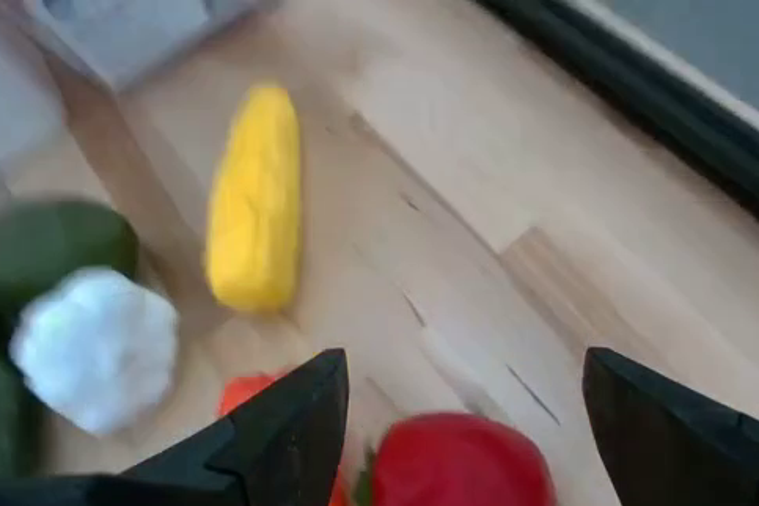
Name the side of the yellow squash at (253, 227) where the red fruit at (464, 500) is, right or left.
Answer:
right
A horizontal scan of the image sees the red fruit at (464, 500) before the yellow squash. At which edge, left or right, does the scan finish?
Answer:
left
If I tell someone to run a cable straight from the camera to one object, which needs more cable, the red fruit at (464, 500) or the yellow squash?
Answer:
the yellow squash
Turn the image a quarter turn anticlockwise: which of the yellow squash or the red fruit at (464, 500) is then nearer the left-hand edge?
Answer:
the yellow squash
